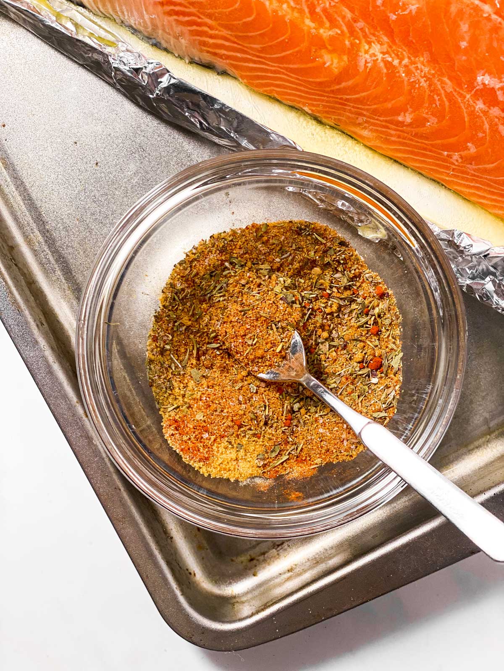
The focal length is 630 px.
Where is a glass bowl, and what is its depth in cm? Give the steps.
Position in the image: (243, 206)
Edges: (106, 448), (421, 219)
Size in pixels = sqrt((421 - 106)^2 + (448 - 219)^2) = 389 px
True size ≈ 11.7 cm
Distance from the camera = focal length * true size / size in pixels = 630 * 11.7 / 389 = 18.9 cm
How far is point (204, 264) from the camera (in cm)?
19.1
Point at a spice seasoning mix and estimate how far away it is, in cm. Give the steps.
Position in the image: (256, 334)
Edges: (190, 462), (347, 243)
Size in pixels = sqrt((347 - 190)^2 + (462 - 243)^2) = 269 px
True size ≈ 8.1 cm
Distance from the camera = focal length * true size / size in pixels = 630 * 8.1 / 269 = 19.0 cm
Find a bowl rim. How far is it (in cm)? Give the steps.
Position in the image: (105, 286)
Edges: (78, 355), (465, 321)
Size in pixels = sqrt((465 - 78)^2 + (355 - 321)^2) = 388 px
True size ≈ 11.3 cm
Distance from the camera = focal length * true size / size in pixels = 630 * 11.3 / 388 = 18.3 cm
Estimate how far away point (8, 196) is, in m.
0.210
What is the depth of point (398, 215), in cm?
18.4
